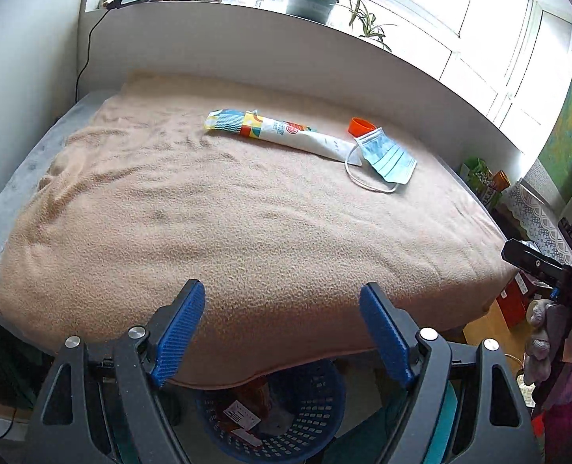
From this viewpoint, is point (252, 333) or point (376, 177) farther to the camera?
point (376, 177)

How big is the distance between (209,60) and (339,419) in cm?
67.3

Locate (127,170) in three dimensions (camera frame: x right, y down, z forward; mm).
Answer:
(-145, -55, 184)

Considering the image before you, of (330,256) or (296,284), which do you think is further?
(330,256)

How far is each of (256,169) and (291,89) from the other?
0.308m

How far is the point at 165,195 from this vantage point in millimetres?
178

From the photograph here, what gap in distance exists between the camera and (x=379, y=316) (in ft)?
0.290

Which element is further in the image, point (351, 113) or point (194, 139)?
point (351, 113)

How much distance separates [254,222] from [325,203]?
2.83 inches

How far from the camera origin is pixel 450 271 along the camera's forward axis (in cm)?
21.0

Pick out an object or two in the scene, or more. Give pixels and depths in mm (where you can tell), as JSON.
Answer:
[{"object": "blue basket", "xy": [306, 416], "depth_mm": 404}, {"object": "cable", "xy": [89, 46]}, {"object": "peach blanket", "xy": [215, 215], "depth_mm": 176}, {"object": "long printed wrapper", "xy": [275, 132], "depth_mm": 262}, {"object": "orange cap", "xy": [360, 126], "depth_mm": 350}, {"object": "blue face mask", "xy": [387, 158], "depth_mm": 331}]

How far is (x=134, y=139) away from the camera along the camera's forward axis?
216 mm

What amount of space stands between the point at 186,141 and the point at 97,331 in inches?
8.00

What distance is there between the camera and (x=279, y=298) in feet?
0.487

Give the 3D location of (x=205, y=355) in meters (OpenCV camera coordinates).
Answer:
(-0.053, 0.084, 0.142)

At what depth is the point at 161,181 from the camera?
18.6cm

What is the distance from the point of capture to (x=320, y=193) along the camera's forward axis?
0.743ft

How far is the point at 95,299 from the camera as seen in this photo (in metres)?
0.117
